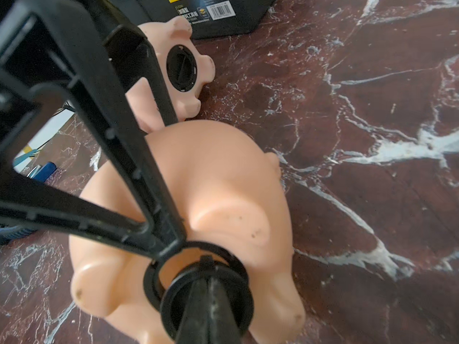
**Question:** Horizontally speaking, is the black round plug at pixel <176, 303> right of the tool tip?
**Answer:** no

